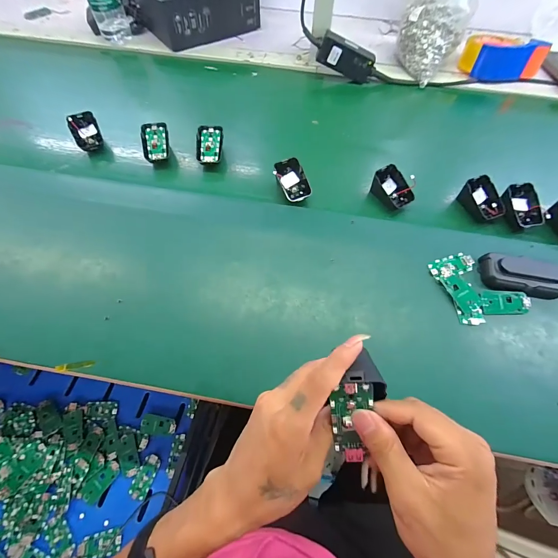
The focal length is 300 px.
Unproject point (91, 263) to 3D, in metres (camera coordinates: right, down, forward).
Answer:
(-0.263, -0.021, 0.425)

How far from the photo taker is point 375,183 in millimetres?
482

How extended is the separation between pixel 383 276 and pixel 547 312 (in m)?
0.223

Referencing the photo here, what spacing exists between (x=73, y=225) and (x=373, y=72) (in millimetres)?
644

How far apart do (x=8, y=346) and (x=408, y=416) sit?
45.1cm

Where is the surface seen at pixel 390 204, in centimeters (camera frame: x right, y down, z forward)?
(17.8, -11.9, 48.3)

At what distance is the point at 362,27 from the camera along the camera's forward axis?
81.1 centimetres

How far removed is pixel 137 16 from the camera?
2.384 feet

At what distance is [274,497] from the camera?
0.212 meters

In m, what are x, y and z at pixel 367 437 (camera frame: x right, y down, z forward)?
(0.063, 0.113, 0.215)

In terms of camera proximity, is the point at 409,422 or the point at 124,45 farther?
the point at 124,45

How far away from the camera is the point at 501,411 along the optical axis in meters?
0.362

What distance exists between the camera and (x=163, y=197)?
48.7 centimetres

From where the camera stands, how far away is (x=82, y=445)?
0.521 meters

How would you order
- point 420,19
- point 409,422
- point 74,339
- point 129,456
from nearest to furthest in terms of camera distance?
point 409,422 < point 74,339 < point 129,456 < point 420,19

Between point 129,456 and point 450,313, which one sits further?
point 129,456

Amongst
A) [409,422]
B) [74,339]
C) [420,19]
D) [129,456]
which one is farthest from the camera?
[420,19]

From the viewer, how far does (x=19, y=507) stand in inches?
18.89

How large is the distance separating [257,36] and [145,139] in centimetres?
46.8

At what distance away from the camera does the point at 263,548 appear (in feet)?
1.273

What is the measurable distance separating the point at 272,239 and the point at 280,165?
0.125 m

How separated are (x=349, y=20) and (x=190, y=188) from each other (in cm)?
75.2

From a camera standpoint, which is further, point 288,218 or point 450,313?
point 288,218
